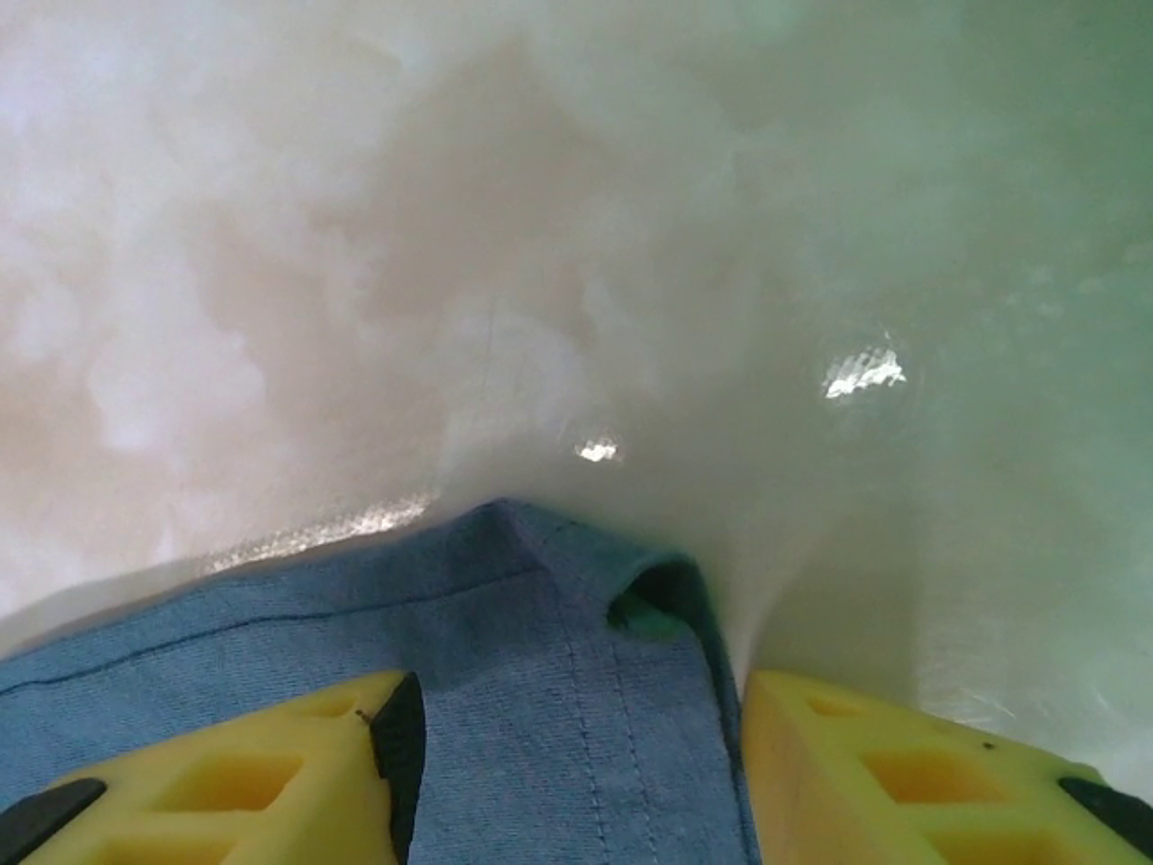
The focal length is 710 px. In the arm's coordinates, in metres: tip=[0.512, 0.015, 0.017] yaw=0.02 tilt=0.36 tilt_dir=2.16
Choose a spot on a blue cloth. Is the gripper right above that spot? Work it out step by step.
Blue cloth: pixel (562, 644)
Spot straight below the gripper: (586, 695)
Error right in the picture ≈ -0.003 m
Error up in the picture ≈ 0.007 m
Picture right, in the arm's axes = (cos(yaw), sin(yaw)) = (cos(0.02), sin(0.02)) = (1.000, 0.020)
Picture up, in the arm's axes = (-sin(yaw), cos(yaw)) = (-0.020, 1.000)
Move = error right × picture right + error up × picture up = -0.003 × (1.000, 0.020) + 0.007 × (-0.020, 1.000) = (-0.003, 0.007) m
Target = tip + move = (0.512, 0.015) + (-0.003, 0.007) = (0.509, 0.022) m
Distance to move = √((-0.003)² + 0.007²) = 0.008 m
Lined up (within 0.02 m)? 0.008 < 0.02, so yes
